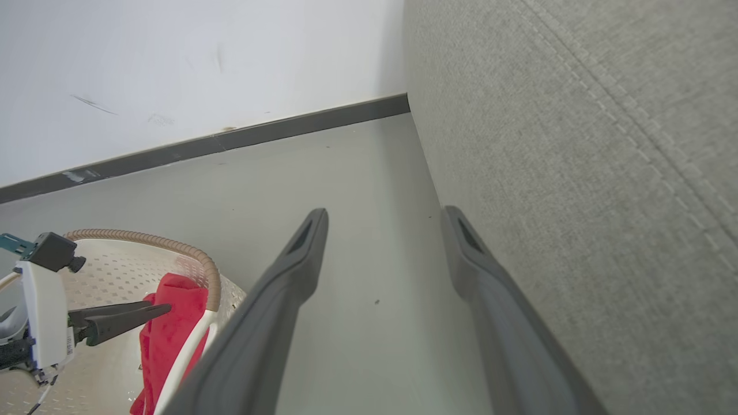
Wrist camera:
Input: Need depth of the seat at (577, 143) from the camera.
Output: 11.0 centimetres
Input: which one closer to camera, the point at (428, 266) or the basket at (196, 259)?
Output: the basket at (196, 259)
Input: farther from camera: the dark baseboard at (231, 139) or the clothing at (173, 323)?
Output: the dark baseboard
Input: What's the extra depth of the point at (98, 114) beyond the point at (158, 390)?
Output: 18.6 centimetres
Input: Seen from the camera, which is farther off, the point at (329, 354) or the point at (260, 236)?
Output: the point at (260, 236)
